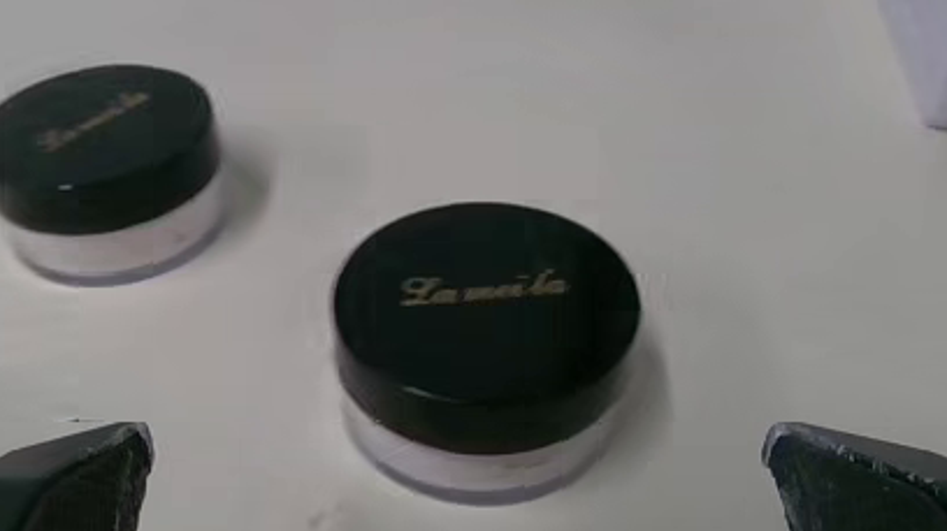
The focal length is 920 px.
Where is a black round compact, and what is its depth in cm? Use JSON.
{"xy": [486, 316], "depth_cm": 16.2}
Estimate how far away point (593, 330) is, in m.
0.158
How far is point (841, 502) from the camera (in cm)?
8.7
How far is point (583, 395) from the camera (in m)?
0.150
